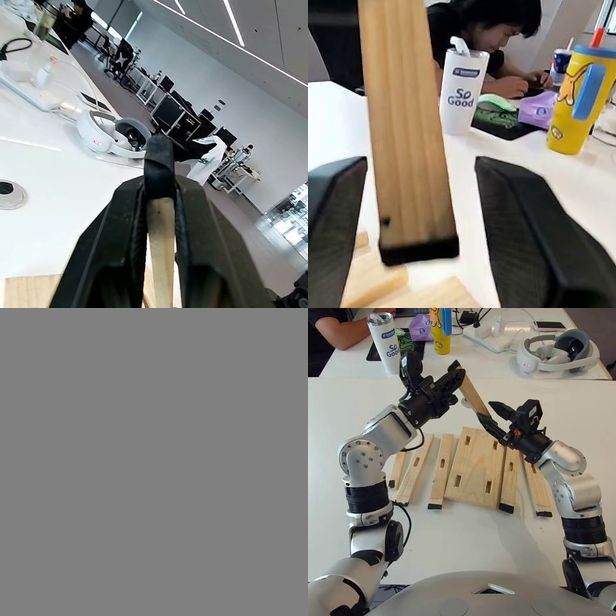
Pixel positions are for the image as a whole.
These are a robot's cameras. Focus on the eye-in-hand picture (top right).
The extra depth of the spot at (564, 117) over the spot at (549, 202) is 0.525 m.
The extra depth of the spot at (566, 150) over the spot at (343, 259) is 0.544 m.
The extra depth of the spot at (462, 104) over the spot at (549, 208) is 0.509 m.
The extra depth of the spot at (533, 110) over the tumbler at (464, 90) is 0.166 m.
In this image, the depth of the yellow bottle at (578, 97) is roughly 0.563 m.
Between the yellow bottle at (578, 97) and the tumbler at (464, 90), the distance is 0.205 m.
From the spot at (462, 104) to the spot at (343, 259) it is 0.523 m.
